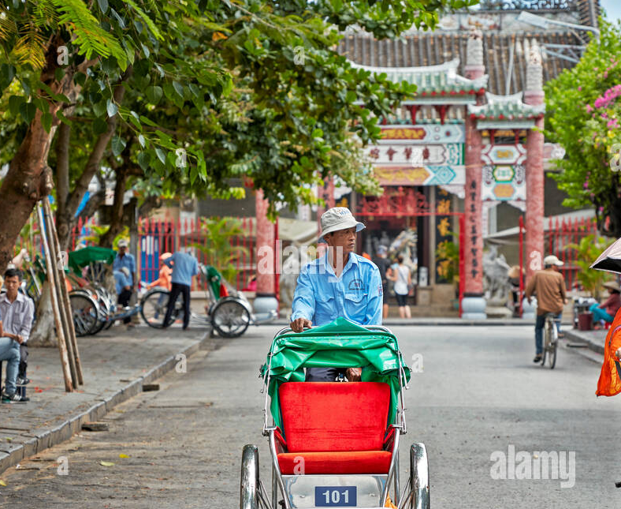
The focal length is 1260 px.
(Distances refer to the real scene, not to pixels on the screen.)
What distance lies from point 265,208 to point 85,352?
53.1 ft

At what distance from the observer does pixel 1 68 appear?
780cm

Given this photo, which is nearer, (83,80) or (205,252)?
(83,80)

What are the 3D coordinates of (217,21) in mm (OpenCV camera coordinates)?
(-1065, -2671, 14570)

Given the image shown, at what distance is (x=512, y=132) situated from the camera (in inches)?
1473

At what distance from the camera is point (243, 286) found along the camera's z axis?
37538mm

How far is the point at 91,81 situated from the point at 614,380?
158 inches

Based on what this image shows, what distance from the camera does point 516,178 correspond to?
3737 cm

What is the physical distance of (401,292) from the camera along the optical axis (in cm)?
3560

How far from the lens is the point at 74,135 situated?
2517 centimetres

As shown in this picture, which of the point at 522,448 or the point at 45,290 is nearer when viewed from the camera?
the point at 522,448

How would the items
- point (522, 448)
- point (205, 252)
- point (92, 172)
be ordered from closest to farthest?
point (522, 448) < point (92, 172) < point (205, 252)

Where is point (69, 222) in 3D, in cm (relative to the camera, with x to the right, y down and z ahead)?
(-399, -52, 2087)

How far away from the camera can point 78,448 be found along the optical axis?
1100cm

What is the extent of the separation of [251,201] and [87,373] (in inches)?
937

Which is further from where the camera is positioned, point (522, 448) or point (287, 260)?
point (287, 260)

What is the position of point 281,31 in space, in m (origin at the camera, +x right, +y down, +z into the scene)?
(-0.32, -2.47, 14.02)

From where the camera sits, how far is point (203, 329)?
28533mm

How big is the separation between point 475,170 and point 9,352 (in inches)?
1019

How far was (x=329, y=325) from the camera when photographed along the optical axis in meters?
6.12

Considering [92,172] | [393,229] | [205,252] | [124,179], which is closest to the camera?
[92,172]

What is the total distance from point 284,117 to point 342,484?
1131cm

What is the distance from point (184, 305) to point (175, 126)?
8575 millimetres
